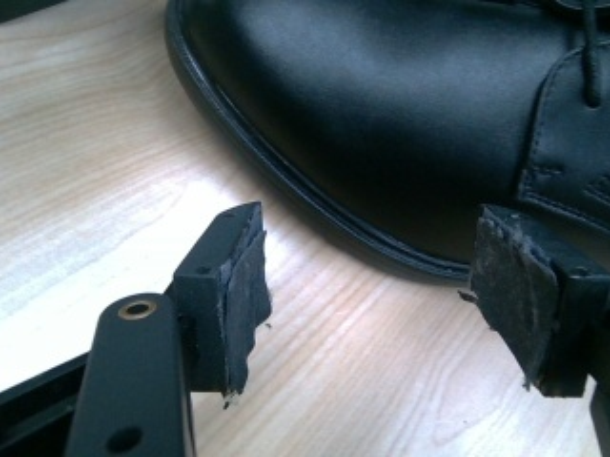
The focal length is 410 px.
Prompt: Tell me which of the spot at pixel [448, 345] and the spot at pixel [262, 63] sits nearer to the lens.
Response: The spot at pixel [262, 63].

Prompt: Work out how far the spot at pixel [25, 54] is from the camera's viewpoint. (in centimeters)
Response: 16.1 centimetres.

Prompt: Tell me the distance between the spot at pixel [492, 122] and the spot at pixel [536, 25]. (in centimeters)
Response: 3.1 centimetres.

